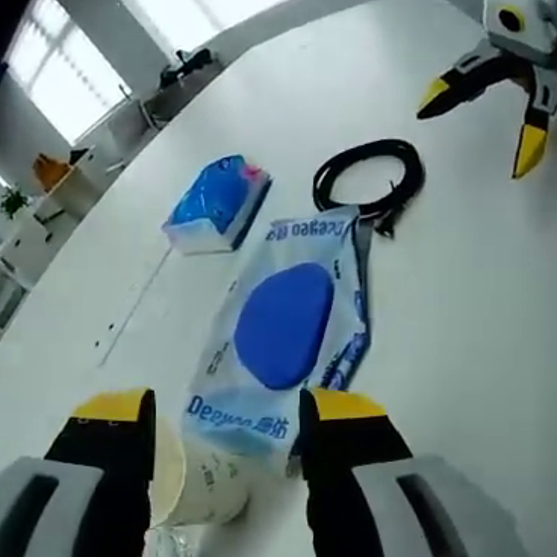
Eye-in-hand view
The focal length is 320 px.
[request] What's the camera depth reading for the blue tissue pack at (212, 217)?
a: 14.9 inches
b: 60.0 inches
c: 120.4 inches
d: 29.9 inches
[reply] a
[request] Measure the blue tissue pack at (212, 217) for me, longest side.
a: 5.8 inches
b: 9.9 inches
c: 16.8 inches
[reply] a
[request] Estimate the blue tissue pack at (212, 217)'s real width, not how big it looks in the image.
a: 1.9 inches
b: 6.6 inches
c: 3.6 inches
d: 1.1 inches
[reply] c
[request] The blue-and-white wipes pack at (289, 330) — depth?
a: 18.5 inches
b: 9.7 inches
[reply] b
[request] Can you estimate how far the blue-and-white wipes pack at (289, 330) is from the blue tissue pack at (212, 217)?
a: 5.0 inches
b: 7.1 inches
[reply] b
